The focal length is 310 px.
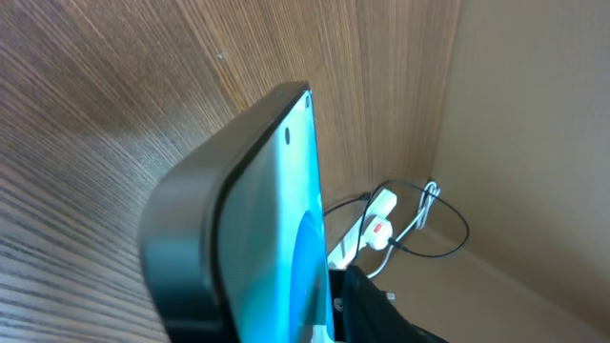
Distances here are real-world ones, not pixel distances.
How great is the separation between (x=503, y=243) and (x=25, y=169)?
35.56 inches

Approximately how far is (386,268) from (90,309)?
817 mm

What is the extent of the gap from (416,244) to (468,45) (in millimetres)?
617

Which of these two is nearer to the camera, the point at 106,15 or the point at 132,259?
the point at 106,15

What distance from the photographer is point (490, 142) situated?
58.8 centimetres

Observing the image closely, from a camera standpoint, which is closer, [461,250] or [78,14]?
[78,14]

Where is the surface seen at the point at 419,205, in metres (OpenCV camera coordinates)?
(0.313, 0.091, 0.849)

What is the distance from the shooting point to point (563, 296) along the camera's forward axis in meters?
0.741

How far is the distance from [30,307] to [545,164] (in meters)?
0.697

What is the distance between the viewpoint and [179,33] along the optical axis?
0.607 feet

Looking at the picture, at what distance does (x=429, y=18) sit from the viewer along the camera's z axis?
39.8cm

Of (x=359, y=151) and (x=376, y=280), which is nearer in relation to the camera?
(x=359, y=151)

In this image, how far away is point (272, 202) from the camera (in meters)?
0.064

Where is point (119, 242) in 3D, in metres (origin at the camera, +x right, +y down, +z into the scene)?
(-0.136, 0.051, 0.223)

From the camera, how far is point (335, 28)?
0.282 metres

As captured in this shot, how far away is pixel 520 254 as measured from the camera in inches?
29.54

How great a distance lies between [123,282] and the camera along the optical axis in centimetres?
24.3
